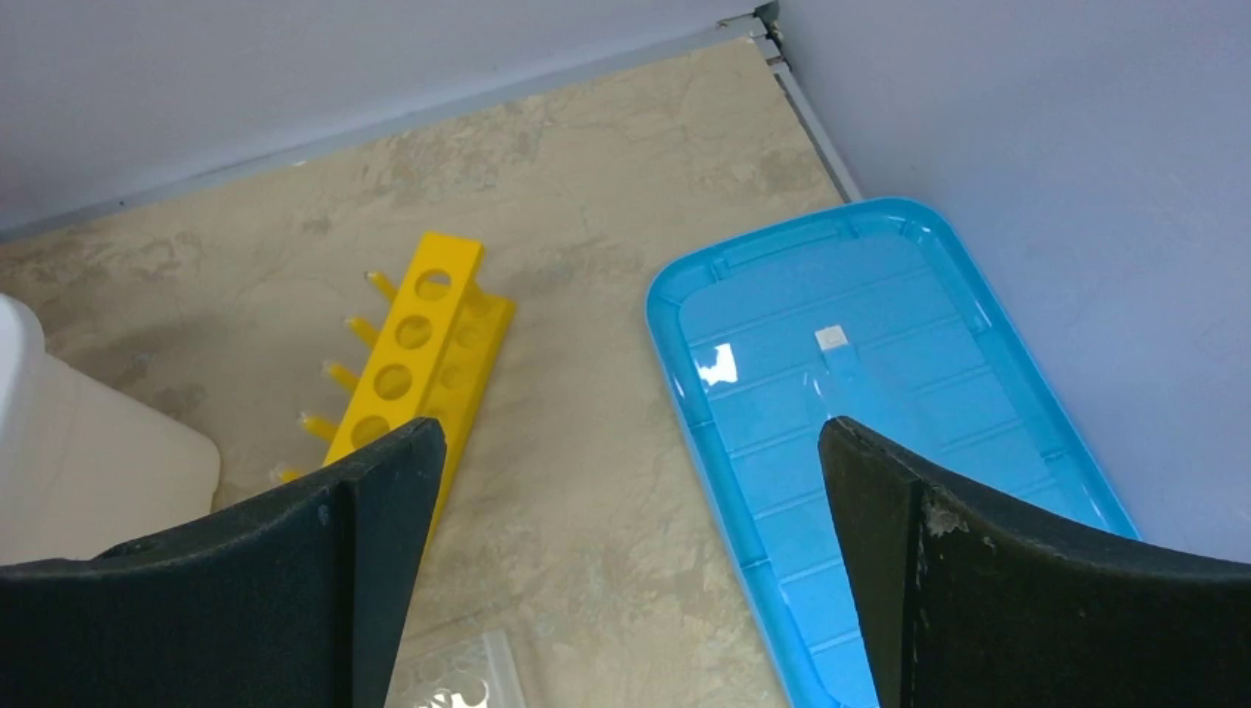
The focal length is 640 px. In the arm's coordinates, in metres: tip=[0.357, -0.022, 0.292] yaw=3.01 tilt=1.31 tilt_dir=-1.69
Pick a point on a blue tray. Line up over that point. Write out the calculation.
Blue tray: at (826, 317)
Spot straight below the gripper: (664, 564)
Gap right in the picture ≈ 0.120 m
Gap up in the picture ≈ 0.166 m
Picture right, in the arm's axes = (cos(yaw), sin(yaw)) = (cos(3.01), sin(3.01)) = (-0.991, 0.131)
Picture up, in the arm's axes = (-sin(yaw), cos(yaw)) = (-0.131, -0.991)
Move = gap right × picture right + gap up × picture up = 0.120 × (-0.991, 0.131) + 0.166 × (-0.131, -0.991) = (-0.141, -0.149) m
New position = tip + move = (0.357, -0.022) + (-0.141, -0.149) = (0.216, -0.171) m
Distance to move = √((-0.141)² + (-0.149)²) = 0.205 m
Lined up to begin with (within 0.02 m)? 0.205 ≥ 0.02, so no
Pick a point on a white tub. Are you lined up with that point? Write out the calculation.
White tub: at (111, 471)
Spot straight below the gripper: (664, 564)
Gap right in the picture ≈ -0.286 m
Gap up in the picture ≈ 0.037 m
Picture right, in the arm's axes = (cos(yaw), sin(yaw)) = (cos(3.01), sin(3.01)) = (-0.991, 0.131)
Picture up, in the arm's axes = (-sin(yaw), cos(yaw)) = (-0.131, -0.991)
Move = gap right × picture right + gap up × picture up = -0.286 × (-0.991, 0.131) + 0.037 × (-0.131, -0.991) = (0.279, -0.074) m
New position = tip + move = (0.357, -0.022) + (0.279, -0.074) = (0.636, -0.096) m
Distance to move = √(0.279² + (-0.074)²) = 0.289 m
Lined up (within 0.02 m)? 0.289 ≥ 0.02, so no
